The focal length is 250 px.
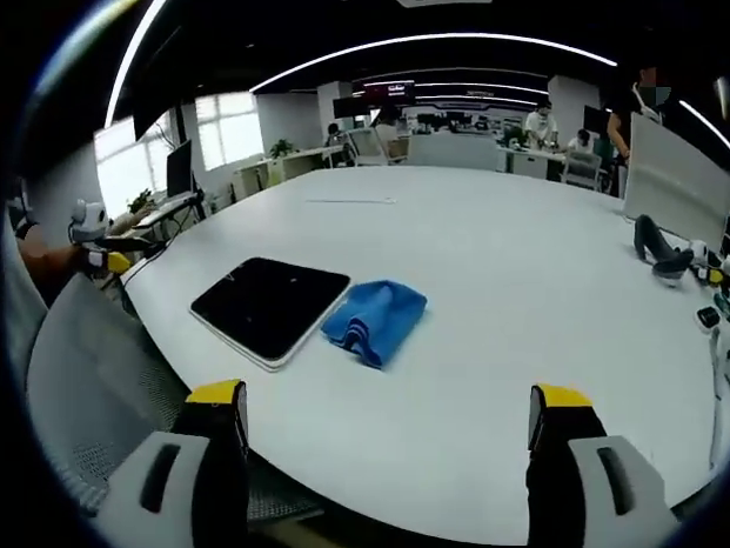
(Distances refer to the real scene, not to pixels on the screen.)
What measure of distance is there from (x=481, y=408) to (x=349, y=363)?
0.121m

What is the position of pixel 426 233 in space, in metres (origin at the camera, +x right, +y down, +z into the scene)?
(0.108, -0.072, 0.425)

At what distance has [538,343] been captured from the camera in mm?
194

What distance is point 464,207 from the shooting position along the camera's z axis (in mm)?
523

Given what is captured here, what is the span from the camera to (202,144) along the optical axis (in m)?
3.459

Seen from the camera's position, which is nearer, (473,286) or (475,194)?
(473,286)

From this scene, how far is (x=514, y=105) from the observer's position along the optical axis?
356.5cm

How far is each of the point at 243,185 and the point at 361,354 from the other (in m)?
5.051

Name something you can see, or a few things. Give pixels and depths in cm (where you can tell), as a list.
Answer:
- cloth [375, 319]: 22.4 cm
- mirror [269, 305]

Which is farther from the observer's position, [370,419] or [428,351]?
[428,351]

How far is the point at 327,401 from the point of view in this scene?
0.182 m

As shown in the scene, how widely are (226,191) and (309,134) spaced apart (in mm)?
2474

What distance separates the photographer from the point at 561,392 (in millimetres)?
69

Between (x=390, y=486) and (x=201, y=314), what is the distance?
0.310 meters

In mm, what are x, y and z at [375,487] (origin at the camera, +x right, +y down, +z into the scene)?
(5, 142, 119)

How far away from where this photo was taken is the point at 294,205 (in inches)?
26.68

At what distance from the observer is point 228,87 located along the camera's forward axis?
3.404 metres
